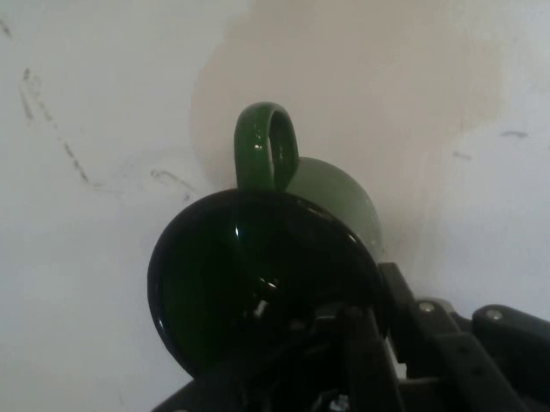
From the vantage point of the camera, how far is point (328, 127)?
0.907 ft

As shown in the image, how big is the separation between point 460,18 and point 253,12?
0.105 m

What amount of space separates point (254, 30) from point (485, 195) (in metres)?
0.145

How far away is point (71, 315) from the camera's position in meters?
0.348

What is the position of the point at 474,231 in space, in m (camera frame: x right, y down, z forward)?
(0.098, 0.012, 0.260)

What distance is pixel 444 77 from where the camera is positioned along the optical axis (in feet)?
0.837

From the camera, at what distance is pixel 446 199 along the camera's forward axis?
0.861 ft

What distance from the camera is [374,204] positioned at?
274 mm

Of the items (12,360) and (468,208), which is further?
(12,360)

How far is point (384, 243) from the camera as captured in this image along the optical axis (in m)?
0.275

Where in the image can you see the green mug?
(336, 193)

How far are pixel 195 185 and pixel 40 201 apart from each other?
112mm

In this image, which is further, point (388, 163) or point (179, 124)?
point (179, 124)

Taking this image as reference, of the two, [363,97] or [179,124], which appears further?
[179,124]

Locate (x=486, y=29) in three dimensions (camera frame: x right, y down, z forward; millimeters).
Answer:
(98, -82, 246)

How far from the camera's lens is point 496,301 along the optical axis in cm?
26.1

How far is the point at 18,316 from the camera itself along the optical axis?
1.192ft

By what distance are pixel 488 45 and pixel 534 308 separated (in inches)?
5.01
